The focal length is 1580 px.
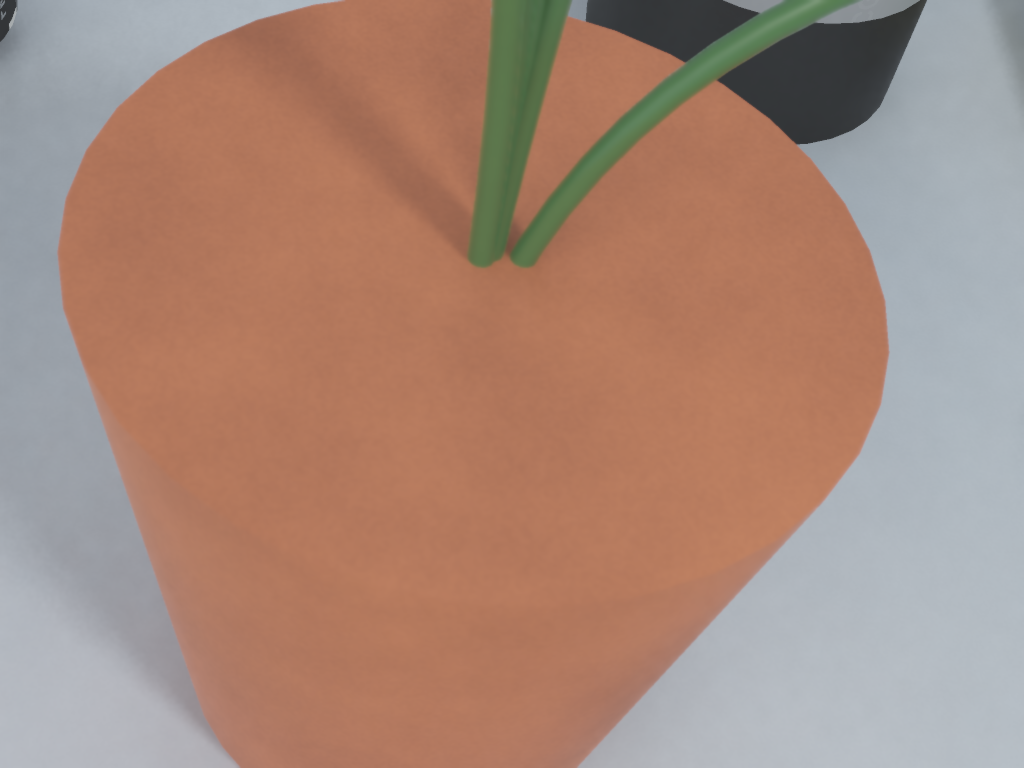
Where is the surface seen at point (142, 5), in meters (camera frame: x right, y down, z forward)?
(-0.097, -0.099, 0.413)

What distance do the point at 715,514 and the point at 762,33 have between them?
0.197 feet

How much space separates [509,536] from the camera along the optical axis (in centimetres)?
19.3

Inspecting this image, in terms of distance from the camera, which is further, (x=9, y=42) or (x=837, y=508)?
(x=9, y=42)

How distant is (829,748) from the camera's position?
304 mm

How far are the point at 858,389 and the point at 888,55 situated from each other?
21.6cm

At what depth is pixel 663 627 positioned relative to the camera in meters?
0.208

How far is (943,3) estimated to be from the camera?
0.474m

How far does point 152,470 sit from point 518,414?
4.7 centimetres

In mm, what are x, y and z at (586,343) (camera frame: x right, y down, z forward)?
(10, -6, 216)

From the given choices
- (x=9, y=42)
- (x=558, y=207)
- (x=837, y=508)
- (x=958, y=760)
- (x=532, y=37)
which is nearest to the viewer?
(x=532, y=37)

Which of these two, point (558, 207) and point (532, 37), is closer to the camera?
point (532, 37)

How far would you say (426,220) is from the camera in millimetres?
227

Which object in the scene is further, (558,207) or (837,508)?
(837,508)

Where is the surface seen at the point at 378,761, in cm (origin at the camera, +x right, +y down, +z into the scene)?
(-2.0, 5.8, 24.1)

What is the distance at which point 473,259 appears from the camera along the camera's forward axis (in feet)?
0.726

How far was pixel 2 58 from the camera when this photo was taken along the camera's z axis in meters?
0.391

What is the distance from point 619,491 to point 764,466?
2.1 centimetres

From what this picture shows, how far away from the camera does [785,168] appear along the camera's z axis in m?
0.247

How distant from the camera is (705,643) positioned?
0.315m

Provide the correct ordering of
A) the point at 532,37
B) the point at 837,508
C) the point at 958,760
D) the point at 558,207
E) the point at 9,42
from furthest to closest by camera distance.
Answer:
1. the point at 9,42
2. the point at 837,508
3. the point at 958,760
4. the point at 558,207
5. the point at 532,37

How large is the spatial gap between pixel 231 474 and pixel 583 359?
2.01 inches

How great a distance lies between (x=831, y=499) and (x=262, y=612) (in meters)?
0.170
